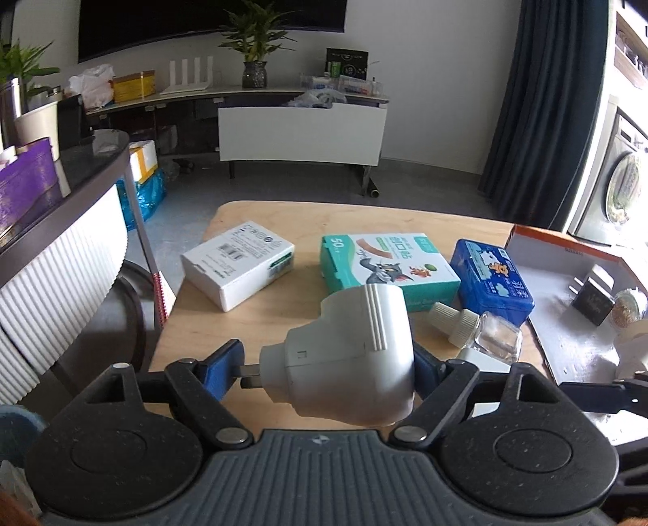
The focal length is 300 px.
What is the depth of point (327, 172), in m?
1.418
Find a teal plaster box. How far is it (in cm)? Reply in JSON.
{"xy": [389, 267], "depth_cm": 23.3}
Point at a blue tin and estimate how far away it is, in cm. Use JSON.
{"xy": [492, 281], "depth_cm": 22.6}
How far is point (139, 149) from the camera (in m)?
0.884
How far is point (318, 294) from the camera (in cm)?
24.7
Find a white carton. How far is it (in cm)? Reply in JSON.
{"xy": [239, 267], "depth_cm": 22.7}
